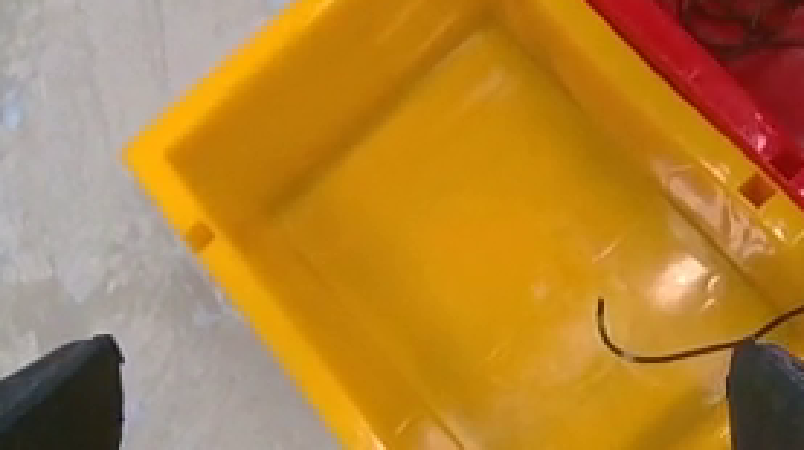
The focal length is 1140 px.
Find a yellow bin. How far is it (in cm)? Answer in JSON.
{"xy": [436, 164], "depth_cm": 36.7}
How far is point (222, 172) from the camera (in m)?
0.325
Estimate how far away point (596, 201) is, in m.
0.355
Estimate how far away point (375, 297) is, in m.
0.359
